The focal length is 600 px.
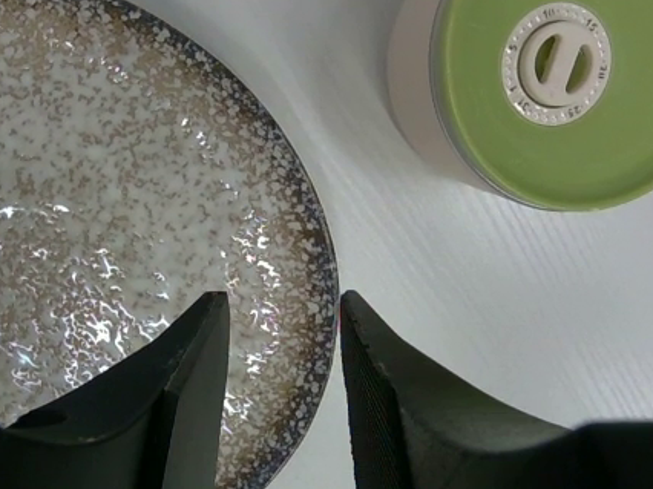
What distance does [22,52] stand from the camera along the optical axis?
9.04 inches

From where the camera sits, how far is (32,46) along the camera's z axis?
0.229 metres

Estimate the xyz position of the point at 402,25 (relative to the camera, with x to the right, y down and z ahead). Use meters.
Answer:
(0.032, -0.092, 0.252)

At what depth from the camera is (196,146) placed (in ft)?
0.831

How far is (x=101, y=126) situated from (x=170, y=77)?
0.118 feet

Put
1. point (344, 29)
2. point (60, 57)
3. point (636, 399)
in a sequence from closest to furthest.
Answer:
point (60, 57) → point (344, 29) → point (636, 399)

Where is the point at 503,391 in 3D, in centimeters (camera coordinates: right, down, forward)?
(9.3, 7.7, 32.5)

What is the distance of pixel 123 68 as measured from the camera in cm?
23.9

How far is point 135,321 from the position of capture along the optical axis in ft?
0.875

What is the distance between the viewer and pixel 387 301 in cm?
29.9

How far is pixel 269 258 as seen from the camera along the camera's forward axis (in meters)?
0.269

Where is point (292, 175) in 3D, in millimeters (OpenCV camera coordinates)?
(-15, -29, 254)

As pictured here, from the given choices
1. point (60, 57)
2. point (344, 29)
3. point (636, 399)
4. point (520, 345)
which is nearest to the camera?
point (60, 57)

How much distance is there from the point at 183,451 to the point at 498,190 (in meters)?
0.172

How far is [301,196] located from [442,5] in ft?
0.309

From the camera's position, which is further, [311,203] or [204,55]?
[311,203]

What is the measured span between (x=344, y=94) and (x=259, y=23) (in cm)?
4.8

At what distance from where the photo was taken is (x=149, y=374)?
0.092m

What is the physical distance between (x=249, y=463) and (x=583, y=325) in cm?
18.7

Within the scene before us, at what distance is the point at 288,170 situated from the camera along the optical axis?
0.253 meters

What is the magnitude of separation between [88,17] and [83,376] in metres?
0.157

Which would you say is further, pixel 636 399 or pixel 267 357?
pixel 636 399

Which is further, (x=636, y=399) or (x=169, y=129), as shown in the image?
(x=636, y=399)
